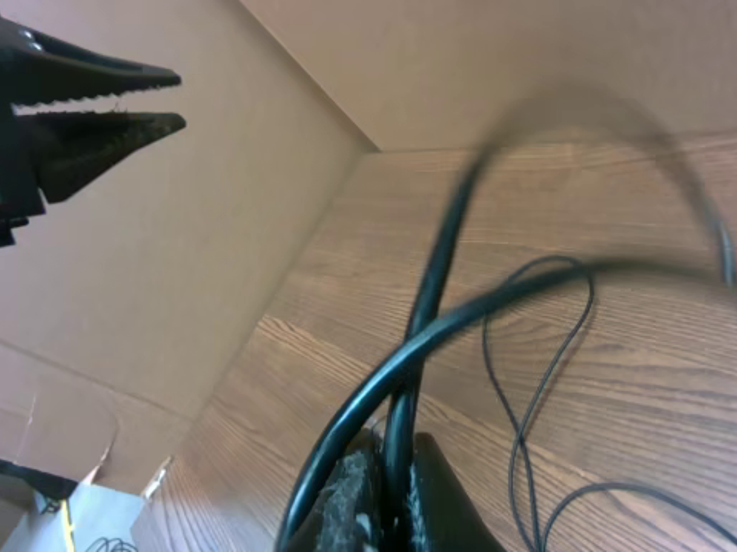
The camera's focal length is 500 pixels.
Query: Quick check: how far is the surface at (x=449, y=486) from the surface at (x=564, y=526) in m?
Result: 0.410 metres
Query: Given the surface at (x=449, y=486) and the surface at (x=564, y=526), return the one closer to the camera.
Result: the surface at (x=449, y=486)
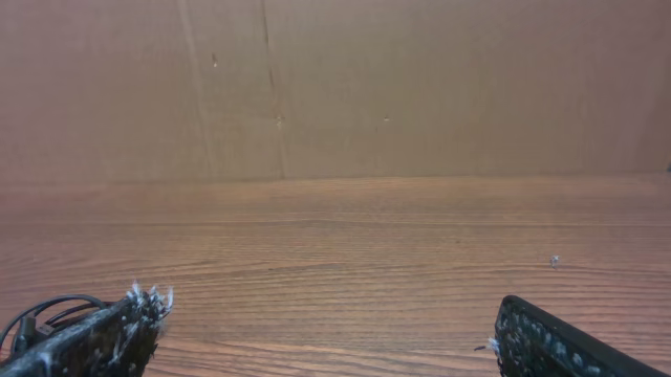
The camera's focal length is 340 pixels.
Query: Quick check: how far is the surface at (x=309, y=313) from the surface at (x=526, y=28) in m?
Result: 0.512 metres
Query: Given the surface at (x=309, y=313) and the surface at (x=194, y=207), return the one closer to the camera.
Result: the surface at (x=309, y=313)
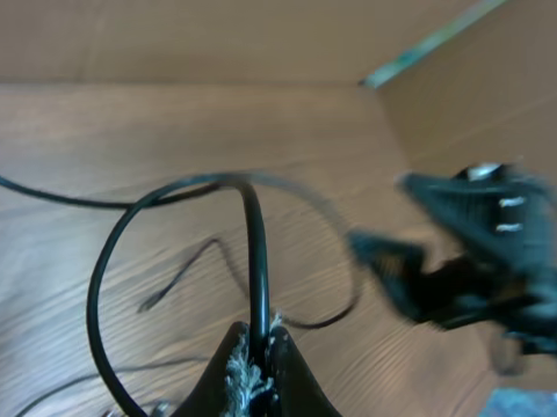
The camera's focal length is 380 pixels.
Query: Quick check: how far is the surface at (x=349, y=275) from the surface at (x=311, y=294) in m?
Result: 0.112 metres
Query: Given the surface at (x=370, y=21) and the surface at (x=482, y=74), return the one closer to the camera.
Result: the surface at (x=370, y=21)
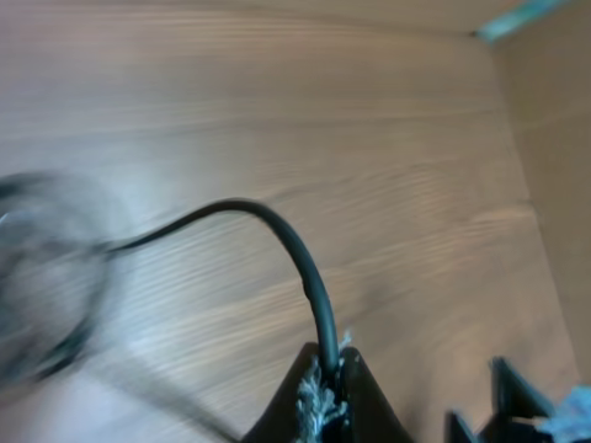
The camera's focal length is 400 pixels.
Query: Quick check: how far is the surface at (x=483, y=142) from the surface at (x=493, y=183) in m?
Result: 0.090 metres
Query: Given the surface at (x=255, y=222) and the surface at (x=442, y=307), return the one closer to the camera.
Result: the surface at (x=255, y=222)
